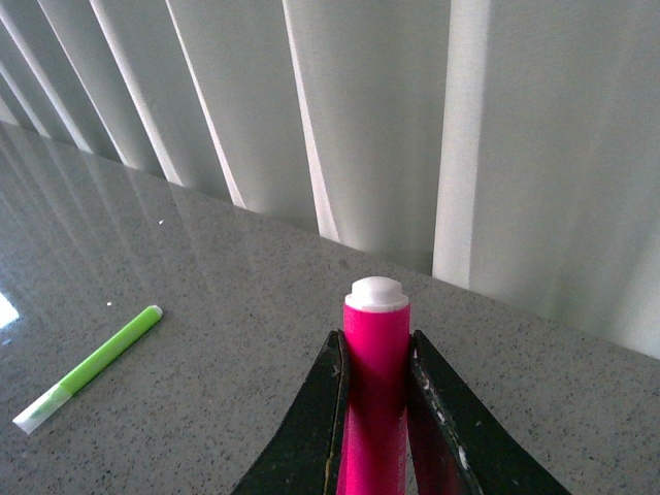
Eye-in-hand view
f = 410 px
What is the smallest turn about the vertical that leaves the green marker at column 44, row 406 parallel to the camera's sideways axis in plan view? 56°
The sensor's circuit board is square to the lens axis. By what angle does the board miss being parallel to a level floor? 53°
